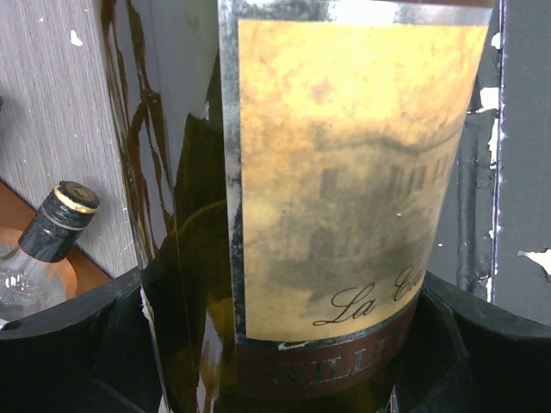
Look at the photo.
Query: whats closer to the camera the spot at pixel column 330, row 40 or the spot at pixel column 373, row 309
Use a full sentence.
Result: Of the spot at pixel column 330, row 40 and the spot at pixel column 373, row 309, nearest the camera position is the spot at pixel column 330, row 40.
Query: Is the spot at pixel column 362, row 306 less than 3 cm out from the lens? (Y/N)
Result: N
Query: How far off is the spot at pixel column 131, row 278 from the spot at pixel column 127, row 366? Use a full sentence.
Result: The distance from the spot at pixel column 127, row 366 to the spot at pixel column 131, row 278 is 2.4 cm.
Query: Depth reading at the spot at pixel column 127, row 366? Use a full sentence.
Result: In camera coordinates, the spot at pixel column 127, row 366 has a depth of 9.2 cm.
